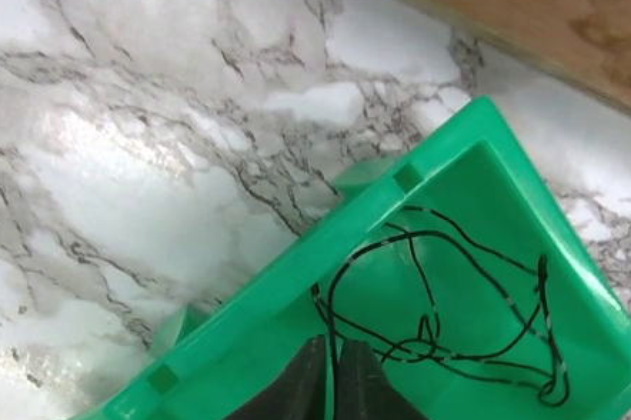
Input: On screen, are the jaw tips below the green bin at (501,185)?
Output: Yes.
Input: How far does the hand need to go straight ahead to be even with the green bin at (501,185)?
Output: Along the tool axis, the green bin at (501,185) sits beyond the tool tip by 5.5 cm.
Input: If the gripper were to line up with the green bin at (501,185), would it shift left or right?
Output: To reach the green bin at (501,185), the hand has to go right.
